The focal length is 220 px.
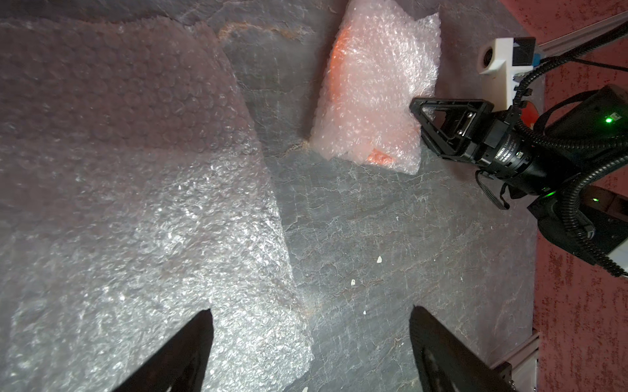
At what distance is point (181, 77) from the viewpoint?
0.554 feet

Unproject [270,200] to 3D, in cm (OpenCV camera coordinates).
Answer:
(-3.9, 0.6, 20.7)

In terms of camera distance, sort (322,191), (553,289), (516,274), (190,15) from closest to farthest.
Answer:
(190,15) → (322,191) → (516,274) → (553,289)

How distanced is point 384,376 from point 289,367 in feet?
0.508

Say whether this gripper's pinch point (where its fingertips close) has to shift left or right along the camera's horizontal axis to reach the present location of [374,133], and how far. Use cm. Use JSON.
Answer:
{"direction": "right", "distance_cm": 6.2}

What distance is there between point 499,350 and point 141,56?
29.36 inches

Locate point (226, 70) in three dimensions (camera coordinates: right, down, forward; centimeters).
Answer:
(-7.3, -9.8, 18.7)

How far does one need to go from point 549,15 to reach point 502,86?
0.488 meters

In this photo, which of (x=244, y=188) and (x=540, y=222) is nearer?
(x=244, y=188)

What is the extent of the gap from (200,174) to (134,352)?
0.123 metres

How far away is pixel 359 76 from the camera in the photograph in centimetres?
21.5

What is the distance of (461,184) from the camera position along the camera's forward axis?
38.6cm

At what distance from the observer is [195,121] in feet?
0.563

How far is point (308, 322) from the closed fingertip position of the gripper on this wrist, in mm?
158

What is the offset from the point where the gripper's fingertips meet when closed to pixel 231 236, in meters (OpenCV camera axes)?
(-0.069, -0.017, 0.091)

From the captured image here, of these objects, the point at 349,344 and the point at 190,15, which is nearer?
the point at 190,15

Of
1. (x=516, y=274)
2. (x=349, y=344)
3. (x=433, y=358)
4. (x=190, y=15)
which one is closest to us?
(x=433, y=358)

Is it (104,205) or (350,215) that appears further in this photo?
(350,215)

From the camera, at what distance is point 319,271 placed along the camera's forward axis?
0.239 metres

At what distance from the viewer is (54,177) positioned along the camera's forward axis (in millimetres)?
131

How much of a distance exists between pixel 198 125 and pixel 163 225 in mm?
75

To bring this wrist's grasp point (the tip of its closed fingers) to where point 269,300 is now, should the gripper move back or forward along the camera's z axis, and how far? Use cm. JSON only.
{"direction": "forward", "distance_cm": 11.1}

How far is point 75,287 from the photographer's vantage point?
0.440ft

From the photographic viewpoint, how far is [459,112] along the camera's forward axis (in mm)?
272

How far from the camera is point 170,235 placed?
0.531ft

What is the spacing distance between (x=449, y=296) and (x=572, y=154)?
9.75 inches

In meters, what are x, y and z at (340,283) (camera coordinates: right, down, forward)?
(0.033, 0.096, 0.253)
